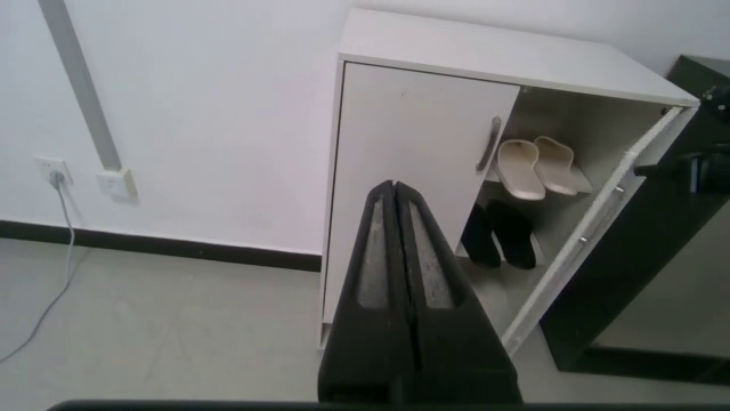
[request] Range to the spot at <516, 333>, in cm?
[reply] ~81.9 cm
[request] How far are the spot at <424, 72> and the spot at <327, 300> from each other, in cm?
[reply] ~46.9 cm
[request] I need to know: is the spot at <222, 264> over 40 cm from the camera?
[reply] yes
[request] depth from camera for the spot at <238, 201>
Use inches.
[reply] ~36.3 in
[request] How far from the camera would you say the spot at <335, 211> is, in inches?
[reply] ~23.0 in
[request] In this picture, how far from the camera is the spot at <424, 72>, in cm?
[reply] ~45.7 cm
